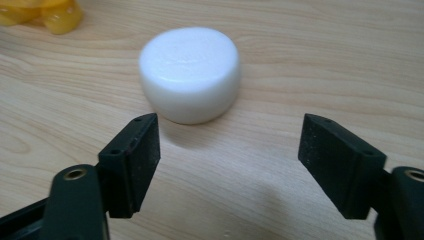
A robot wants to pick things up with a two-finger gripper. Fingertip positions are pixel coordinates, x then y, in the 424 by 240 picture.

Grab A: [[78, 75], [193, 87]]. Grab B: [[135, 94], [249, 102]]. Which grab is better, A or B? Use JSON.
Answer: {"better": "B", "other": "finger_hits_object"}

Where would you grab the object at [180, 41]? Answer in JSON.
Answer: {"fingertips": [[131, 94], [251, 80]]}

